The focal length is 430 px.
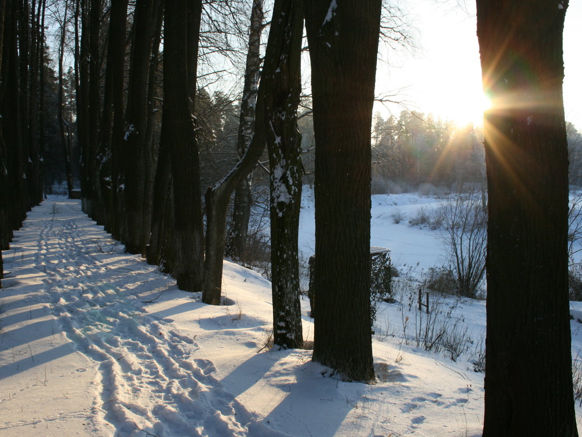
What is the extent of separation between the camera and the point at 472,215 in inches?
569

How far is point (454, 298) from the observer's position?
13.2 metres

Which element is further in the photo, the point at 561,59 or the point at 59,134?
the point at 59,134

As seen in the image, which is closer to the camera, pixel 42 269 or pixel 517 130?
pixel 517 130

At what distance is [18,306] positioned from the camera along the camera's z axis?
6.33m

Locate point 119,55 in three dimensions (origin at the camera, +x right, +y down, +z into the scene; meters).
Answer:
(-5.11, -4.83, 12.69)

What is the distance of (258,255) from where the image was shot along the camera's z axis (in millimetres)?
15882

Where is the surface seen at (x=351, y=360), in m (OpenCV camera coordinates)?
(0.55, 1.30, 3.96)

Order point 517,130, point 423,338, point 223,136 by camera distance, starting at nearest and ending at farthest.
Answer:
point 517,130
point 423,338
point 223,136

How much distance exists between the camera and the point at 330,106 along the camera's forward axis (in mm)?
3863

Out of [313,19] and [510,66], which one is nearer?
[510,66]

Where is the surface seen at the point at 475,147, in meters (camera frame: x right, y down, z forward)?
(17.24, -6.60, 40.78)

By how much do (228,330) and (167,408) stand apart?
85.8 inches

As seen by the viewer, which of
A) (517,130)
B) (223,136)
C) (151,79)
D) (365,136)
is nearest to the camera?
(517,130)

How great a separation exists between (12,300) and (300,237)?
911 inches

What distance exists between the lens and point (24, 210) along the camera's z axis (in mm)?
19645

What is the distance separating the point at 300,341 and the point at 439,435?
212cm

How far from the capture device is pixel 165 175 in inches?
386

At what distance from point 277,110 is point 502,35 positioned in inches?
104

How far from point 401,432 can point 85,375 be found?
115 inches

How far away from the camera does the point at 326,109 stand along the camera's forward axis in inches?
153

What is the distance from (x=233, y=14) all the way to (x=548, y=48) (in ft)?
29.2

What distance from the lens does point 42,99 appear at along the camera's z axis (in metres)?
27.1
